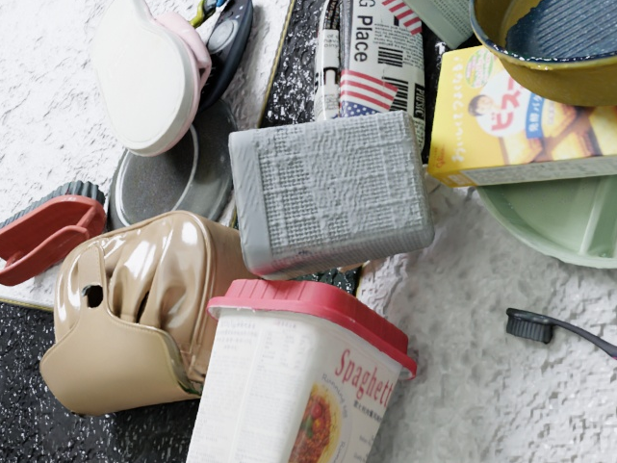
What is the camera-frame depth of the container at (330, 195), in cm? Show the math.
Opposite edges: (236, 208), (424, 183)
True size across the view ≈ 12.1 cm
Size in the image = sqrt((424 - 236)^2 + (208 - 183)^2) = 190 px
Focal length ≈ 880 px
Distance = focal length * true size / size in the image = 880 * 12.1 / 190 = 56.0 cm
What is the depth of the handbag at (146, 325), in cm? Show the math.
Opposite edges: (57, 276), (254, 276)
True size across the view ≈ 15.6 cm
Size in the image = 254 - 57 = 197 px
Distance = focal length * true size / size in the image = 880 * 15.6 / 197 = 69.7 cm
